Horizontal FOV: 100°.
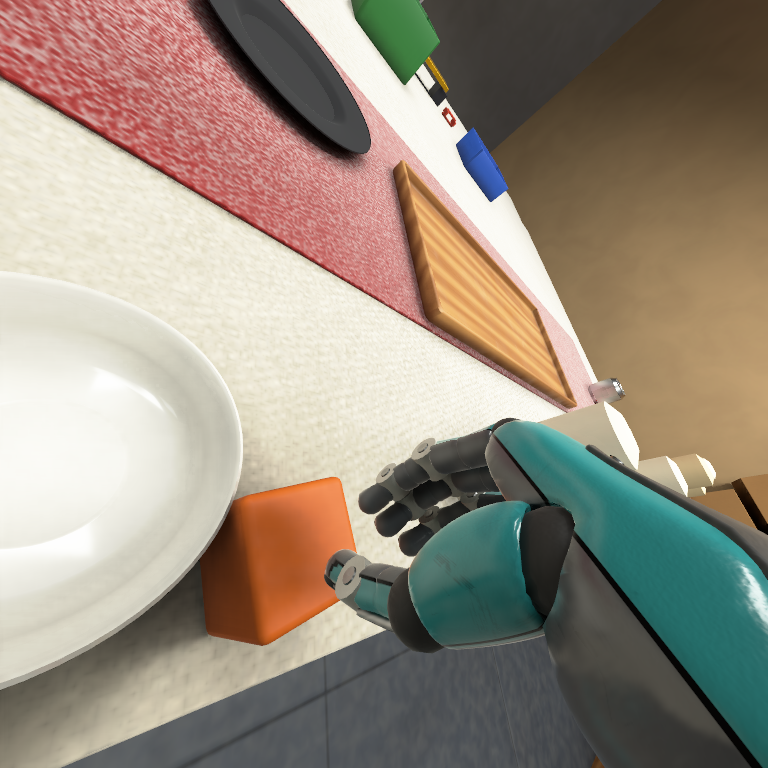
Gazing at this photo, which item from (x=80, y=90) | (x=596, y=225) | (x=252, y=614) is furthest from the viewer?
(x=596, y=225)

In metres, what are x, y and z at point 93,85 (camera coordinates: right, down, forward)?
(-0.175, -0.179, 0.192)

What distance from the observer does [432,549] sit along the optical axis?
0.060 meters

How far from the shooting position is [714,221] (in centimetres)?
237.5

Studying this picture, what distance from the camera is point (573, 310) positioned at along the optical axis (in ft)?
9.573

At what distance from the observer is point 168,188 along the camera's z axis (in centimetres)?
20.7

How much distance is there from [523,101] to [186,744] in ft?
26.818

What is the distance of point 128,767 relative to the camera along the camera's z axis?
0.578 m

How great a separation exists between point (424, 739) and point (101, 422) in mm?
1442

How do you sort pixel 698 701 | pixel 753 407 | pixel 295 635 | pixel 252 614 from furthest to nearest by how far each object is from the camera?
pixel 753 407 > pixel 295 635 > pixel 252 614 > pixel 698 701

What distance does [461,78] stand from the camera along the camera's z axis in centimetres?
528.5

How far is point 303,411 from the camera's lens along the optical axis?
0.216m

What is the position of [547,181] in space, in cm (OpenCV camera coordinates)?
(175.1, -216.8, 341.9)

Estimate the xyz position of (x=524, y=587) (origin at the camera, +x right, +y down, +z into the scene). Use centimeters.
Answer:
(2.1, 3.1, 4.8)

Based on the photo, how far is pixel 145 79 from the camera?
22.3 centimetres

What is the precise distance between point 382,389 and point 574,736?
7.887ft

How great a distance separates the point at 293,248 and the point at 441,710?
1.519m

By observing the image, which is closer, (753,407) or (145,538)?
(145,538)

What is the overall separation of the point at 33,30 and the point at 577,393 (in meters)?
1.206

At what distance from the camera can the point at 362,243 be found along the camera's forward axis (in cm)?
36.3

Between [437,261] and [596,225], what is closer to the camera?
[437,261]

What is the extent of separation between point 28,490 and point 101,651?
0.062 metres

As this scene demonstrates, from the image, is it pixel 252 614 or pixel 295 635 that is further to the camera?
pixel 295 635
